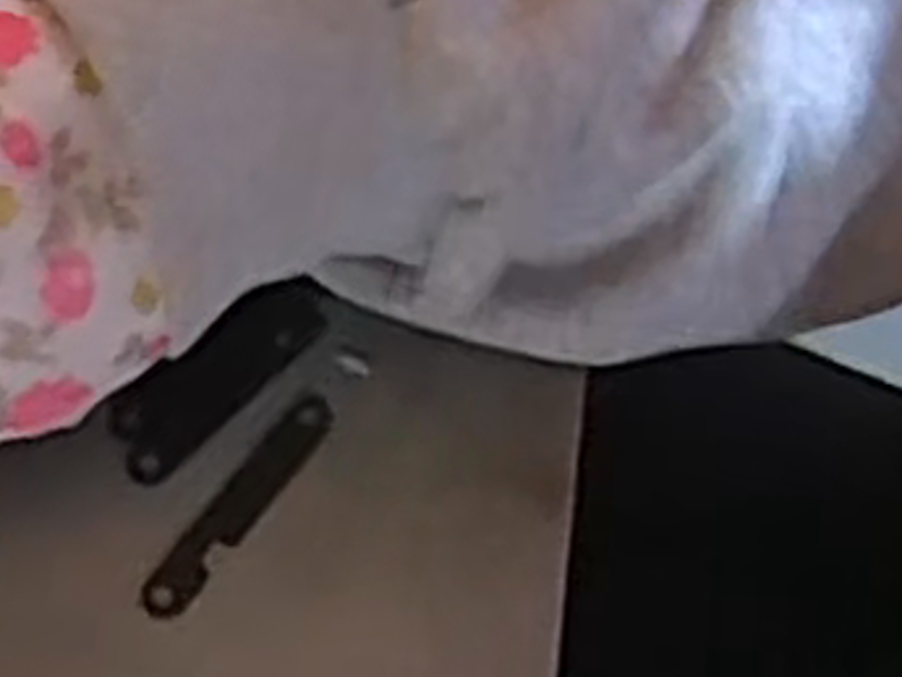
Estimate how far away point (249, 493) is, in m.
0.358
